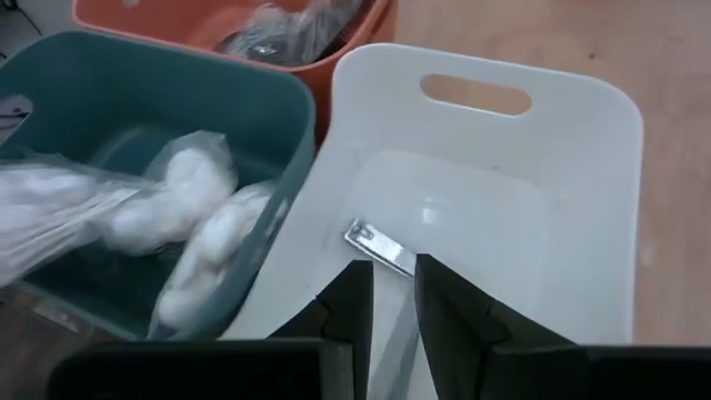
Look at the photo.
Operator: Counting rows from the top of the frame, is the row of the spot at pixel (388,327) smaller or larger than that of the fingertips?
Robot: larger
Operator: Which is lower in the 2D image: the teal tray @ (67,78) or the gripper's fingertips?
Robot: the gripper's fingertips
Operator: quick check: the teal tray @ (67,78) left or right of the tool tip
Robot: left
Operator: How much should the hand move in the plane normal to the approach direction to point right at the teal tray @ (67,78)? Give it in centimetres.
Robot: 20.0 left; 5.3 up
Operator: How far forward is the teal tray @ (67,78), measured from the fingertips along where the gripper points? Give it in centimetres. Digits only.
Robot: 14.9
